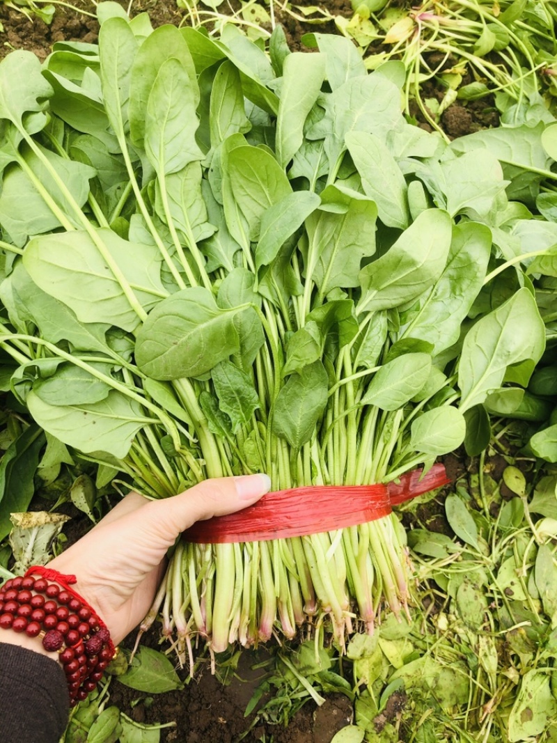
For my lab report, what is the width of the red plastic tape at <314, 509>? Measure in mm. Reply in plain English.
Measured across, the red plastic tape at <314, 509> comes to 25 millimetres.
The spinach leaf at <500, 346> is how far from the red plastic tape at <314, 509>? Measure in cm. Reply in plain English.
Measured point to point, the red plastic tape at <314, 509> and the spinach leaf at <500, 346> are 14.0 centimetres apart.
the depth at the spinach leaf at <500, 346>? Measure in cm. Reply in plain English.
In this image, the depth of the spinach leaf at <500, 346> is roughly 45.3 centimetres.
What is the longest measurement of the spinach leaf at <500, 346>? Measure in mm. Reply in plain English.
The longest visible dimension of the spinach leaf at <500, 346> is 74 millimetres.
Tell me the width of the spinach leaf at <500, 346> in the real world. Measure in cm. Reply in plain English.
The span of the spinach leaf at <500, 346> from edge to edge is 4.1 centimetres.
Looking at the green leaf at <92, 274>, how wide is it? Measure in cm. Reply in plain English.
A grasp on the green leaf at <92, 274> requires a jaw opening of about 4.9 centimetres.
